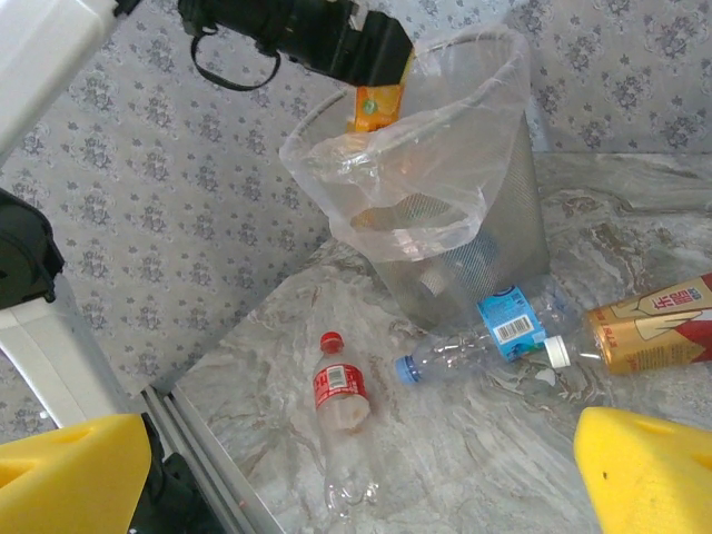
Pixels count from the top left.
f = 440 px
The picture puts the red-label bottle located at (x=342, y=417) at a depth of 50 centimeters.
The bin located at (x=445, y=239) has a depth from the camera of 42 centimeters.
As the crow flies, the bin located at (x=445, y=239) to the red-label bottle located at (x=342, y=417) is 24 centimeters.
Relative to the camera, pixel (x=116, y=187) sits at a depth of 69 centimeters.
